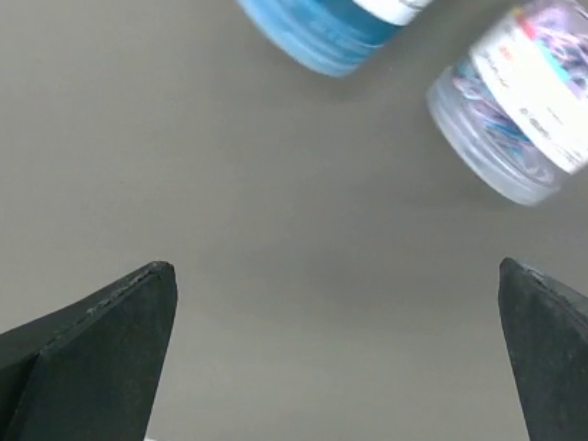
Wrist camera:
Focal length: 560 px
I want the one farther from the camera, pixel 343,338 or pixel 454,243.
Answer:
Pixel 343,338.
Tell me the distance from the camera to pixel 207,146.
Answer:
294 millimeters.
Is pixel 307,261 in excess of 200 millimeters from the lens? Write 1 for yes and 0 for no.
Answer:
1
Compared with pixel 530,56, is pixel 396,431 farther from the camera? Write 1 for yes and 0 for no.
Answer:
1
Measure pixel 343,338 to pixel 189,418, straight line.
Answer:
161 millimeters.
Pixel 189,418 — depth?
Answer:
413 millimeters.
